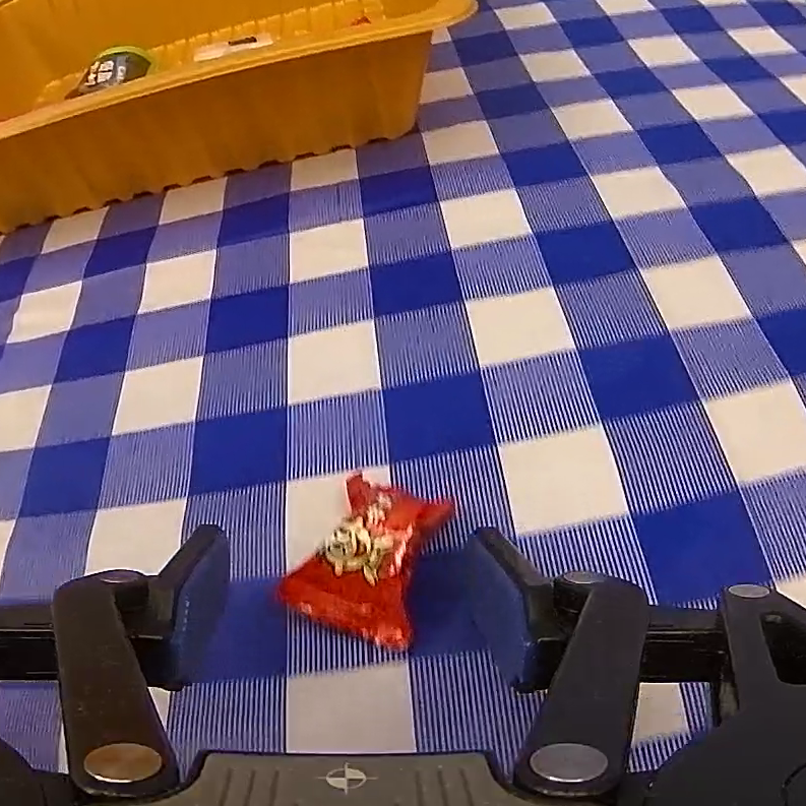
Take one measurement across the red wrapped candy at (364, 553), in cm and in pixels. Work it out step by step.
Actual size ≈ 3.5 cm
Edges: (340, 630), (386, 485)
Size in the image = √((386 - 340)² + (630 - 485)²) = 152 px
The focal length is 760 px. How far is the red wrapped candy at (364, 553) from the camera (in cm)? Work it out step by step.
Depth = focal length · actual size / size in the image = 760 · 3.5 / 152 = 17.5 cm
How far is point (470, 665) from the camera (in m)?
0.153
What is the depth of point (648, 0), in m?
0.357
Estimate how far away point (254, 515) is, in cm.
19.4
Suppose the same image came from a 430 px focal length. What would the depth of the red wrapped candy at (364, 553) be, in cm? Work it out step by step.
Depth = focal length · actual size / size in the image = 430 · 3.5 / 152 = 9.9 cm
